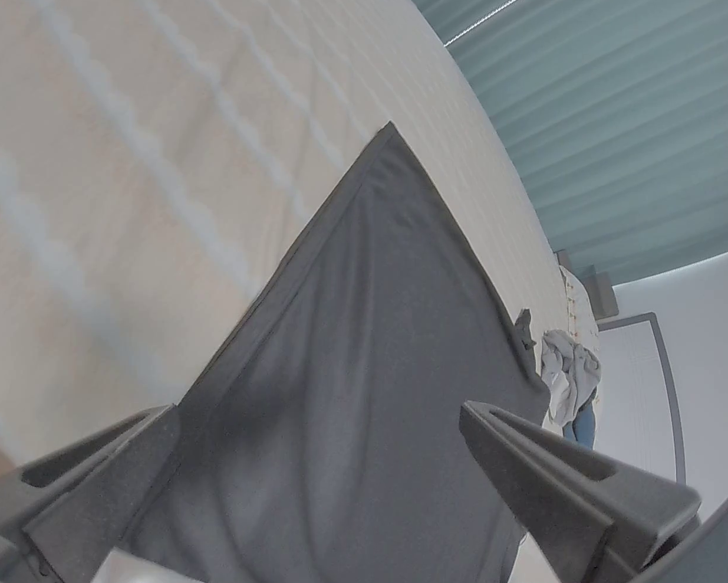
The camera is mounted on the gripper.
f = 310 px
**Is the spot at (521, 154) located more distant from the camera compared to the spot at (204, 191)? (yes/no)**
yes

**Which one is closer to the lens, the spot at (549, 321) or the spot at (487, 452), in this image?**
the spot at (487, 452)

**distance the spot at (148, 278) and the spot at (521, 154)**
about 176.5 cm

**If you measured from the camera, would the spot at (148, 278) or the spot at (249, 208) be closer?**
the spot at (148, 278)

